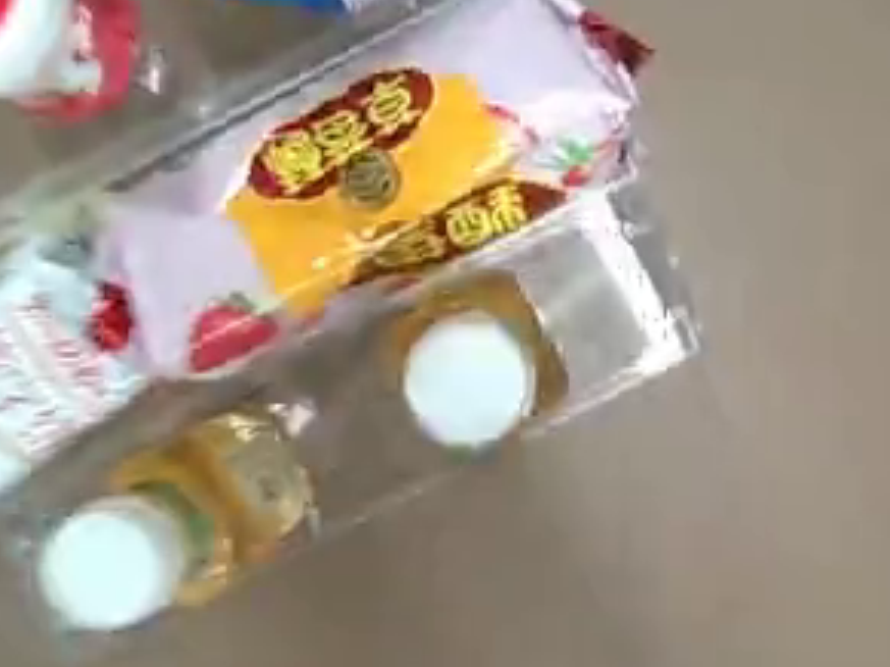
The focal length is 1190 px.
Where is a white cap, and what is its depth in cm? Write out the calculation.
Position in the image: (469, 368)
Edge pixels: (470, 313), (470, 448)
Size in pixels = 448 − 313 = 135 px
Actual size ≈ 4.2 cm
Distance = focal length × actual size / size in pixels = 1190 × 4.2 / 135 = 37.0 cm
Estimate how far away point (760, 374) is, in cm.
52.7
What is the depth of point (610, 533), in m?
0.535
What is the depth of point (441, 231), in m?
0.386
